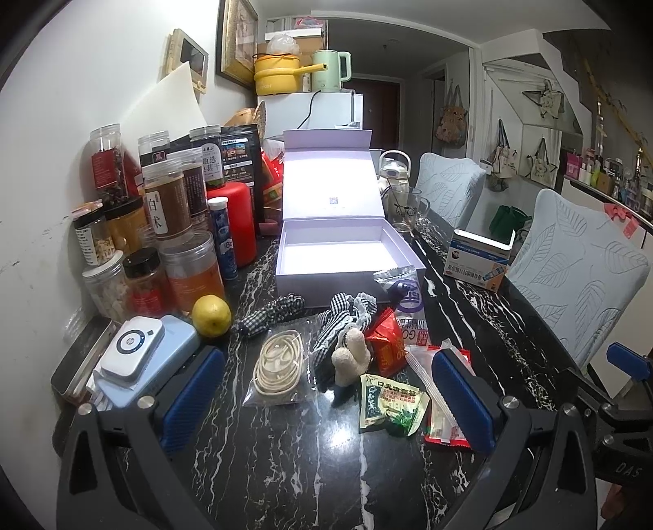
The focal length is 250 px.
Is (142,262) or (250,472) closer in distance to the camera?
(250,472)

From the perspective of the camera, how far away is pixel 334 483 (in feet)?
0.526

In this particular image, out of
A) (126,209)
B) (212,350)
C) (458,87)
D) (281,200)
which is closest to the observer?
(212,350)

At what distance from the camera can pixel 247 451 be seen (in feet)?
0.602

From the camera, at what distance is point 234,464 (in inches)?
6.66

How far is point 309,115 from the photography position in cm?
101.1

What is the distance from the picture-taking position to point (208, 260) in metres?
0.320

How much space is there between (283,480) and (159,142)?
0.480 m

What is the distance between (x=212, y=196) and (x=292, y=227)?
0.634 ft

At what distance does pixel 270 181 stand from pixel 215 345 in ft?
1.279

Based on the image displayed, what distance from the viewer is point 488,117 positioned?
146.7cm

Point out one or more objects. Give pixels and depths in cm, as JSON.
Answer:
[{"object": "black marble table", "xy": [286, 469], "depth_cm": 17.1}, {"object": "dark checked scrunchie", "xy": [272, 312], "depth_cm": 32.4}, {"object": "red canister", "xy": [241, 220], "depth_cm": 42.7}, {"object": "checked cloth", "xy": [342, 318], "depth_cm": 26.4}, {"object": "lemon", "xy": [212, 315], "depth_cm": 28.5}, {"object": "open white box", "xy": [334, 255], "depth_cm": 49.8}]

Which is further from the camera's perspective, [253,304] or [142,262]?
[253,304]

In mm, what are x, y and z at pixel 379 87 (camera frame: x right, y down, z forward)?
(852, -2958, 3054)

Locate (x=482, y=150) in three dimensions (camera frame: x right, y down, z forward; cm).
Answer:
(133.1, -106.0, 162.2)

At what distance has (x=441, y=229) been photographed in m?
0.655

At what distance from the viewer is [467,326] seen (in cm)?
32.5

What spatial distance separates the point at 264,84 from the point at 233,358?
1.180 metres
